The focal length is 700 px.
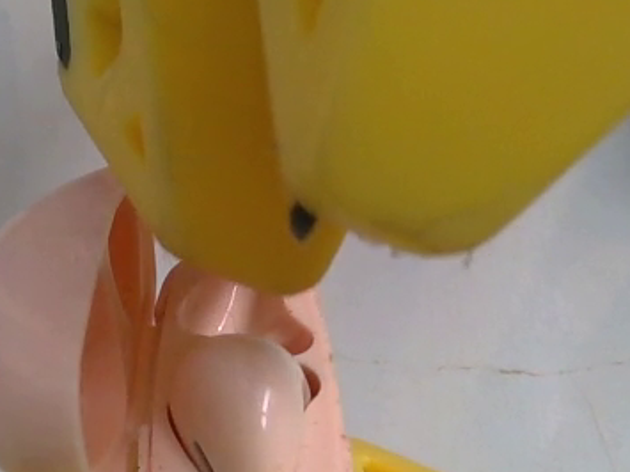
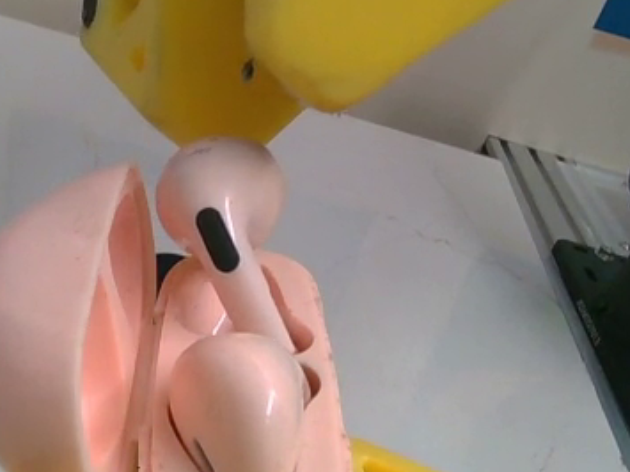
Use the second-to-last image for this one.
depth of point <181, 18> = 6 cm.
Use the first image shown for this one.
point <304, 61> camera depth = 4 cm.
